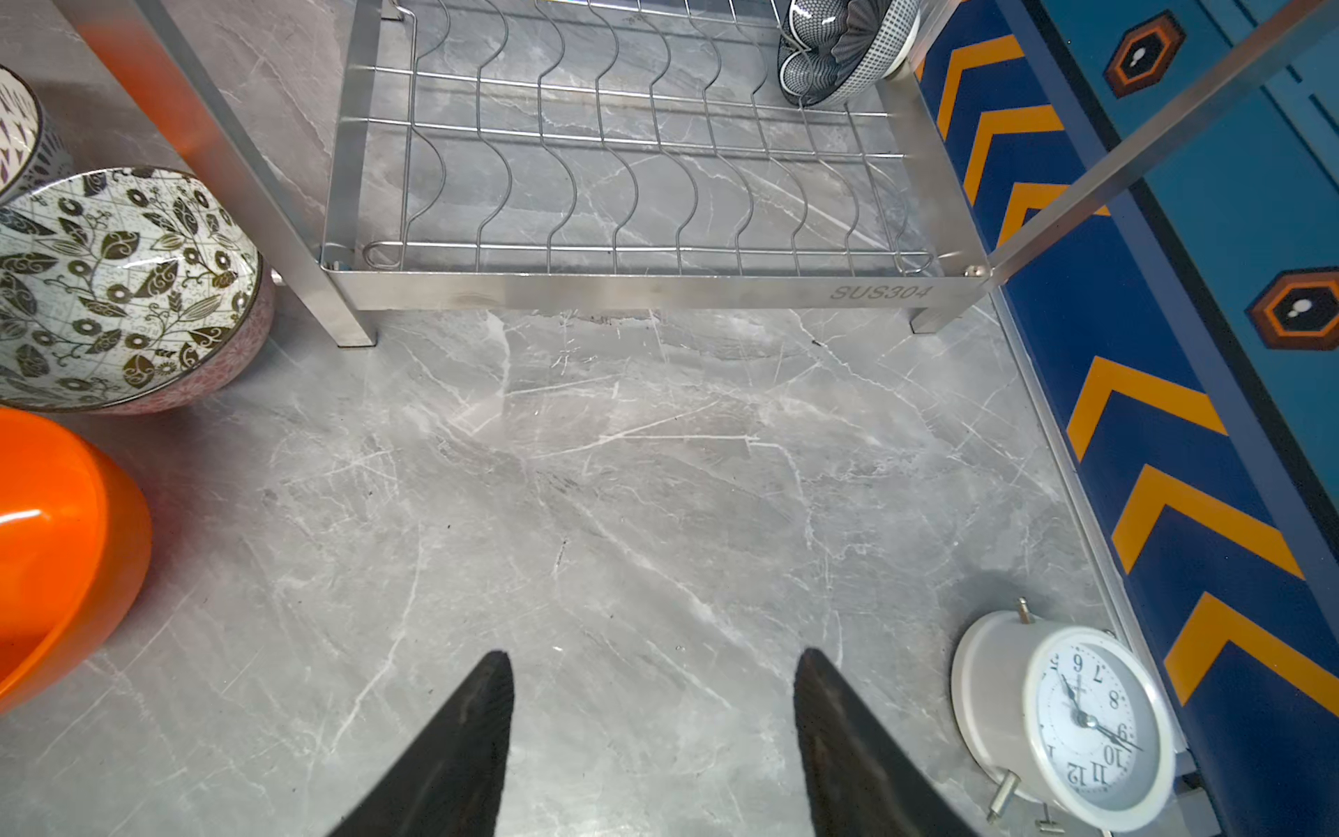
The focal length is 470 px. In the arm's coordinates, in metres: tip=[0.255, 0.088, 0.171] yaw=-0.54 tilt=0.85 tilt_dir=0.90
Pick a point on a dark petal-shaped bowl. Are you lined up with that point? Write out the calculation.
Dark petal-shaped bowl: pixel (840, 44)
Going straight down, the gripper lands at: (610, 636)
Offset right in the picture ≈ 0.159 m
Offset up in the picture ≈ 0.400 m
Picture right, in the arm's axes = (cos(yaw), sin(yaw)) = (cos(-0.54), sin(-0.54)) = (0.858, -0.514)
Picture up, in the arm's axes = (-sin(yaw), cos(yaw)) = (0.514, 0.858)
Move = offset right × picture right + offset up × picture up = 0.159 × (0.858, -0.514) + 0.400 × (0.514, 0.858) = (0.342, 0.261) m
Target = tip + move = (0.255, 0.088) + (0.342, 0.261) = (0.597, 0.349) m
Length of the move = √(0.342² + 0.261²) = 0.430 m
Lined up (within 0.02 m)? 0.430 ≥ 0.02, so no
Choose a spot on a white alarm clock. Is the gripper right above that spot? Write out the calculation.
White alarm clock: pixel (1071, 717)
Going straight down, the gripper lands at: (610, 636)
Offset right in the picture ≈ 0.226 m
Offset up in the picture ≈ -0.031 m
Picture right, in the arm's axes = (cos(yaw), sin(yaw)) = (cos(-0.54), sin(-0.54)) = (0.858, -0.514)
Picture up, in the arm's axes = (-sin(yaw), cos(yaw)) = (0.514, 0.858)
Move = offset right × picture right + offset up × picture up = 0.226 × (0.858, -0.514) + (-0.031) × (0.514, 0.858) = (0.178, -0.143) m
Target = tip + move = (0.255, 0.088) + (0.178, -0.143) = (0.433, -0.055) m
Length of the move = √(0.178² + (-0.143)²) = 0.228 m
Lined up (within 0.02 m)? 0.228 ≥ 0.02, so no
